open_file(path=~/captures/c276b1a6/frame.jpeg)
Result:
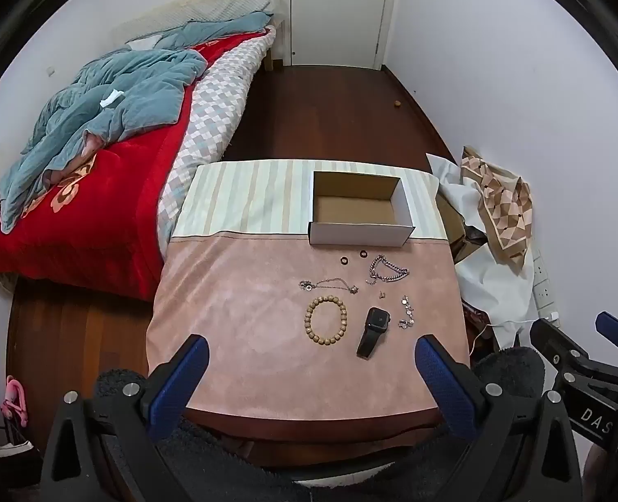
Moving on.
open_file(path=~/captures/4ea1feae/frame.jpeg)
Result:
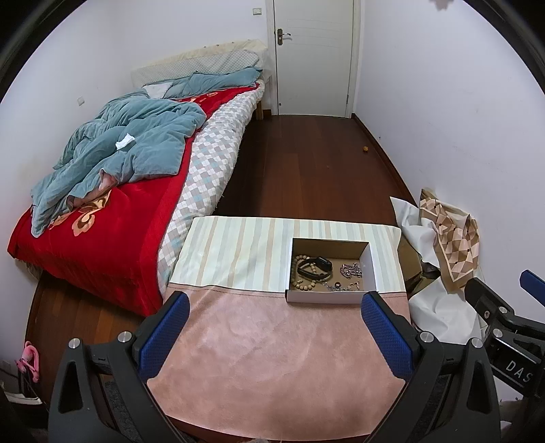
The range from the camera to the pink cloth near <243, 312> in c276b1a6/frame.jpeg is 0.397 meters.
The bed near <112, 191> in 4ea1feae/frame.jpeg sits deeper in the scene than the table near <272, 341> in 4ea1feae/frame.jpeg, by 0.235 meters.
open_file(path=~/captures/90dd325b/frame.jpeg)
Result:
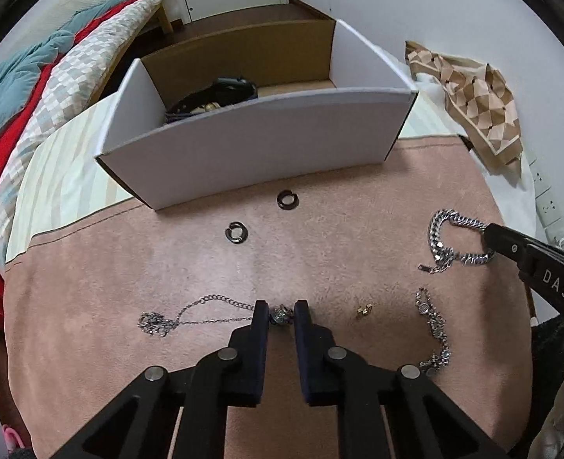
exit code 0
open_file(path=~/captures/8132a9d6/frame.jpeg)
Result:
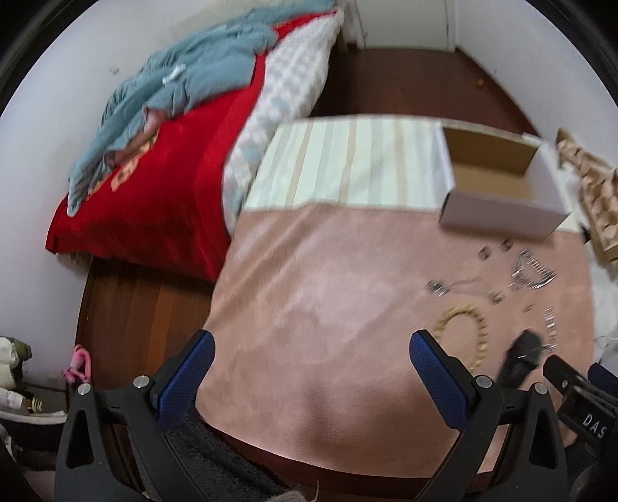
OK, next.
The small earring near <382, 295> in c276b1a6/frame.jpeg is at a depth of 0.412 meters.
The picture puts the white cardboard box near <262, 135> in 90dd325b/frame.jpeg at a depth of 0.121 meters.
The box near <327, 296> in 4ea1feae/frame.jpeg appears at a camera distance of 0.384 meters.
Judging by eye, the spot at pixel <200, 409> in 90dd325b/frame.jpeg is 0.047 meters from the camera.
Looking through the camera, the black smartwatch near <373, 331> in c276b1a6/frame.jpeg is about 0.345 meters away.
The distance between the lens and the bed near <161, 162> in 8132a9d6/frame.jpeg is 0.394 meters.
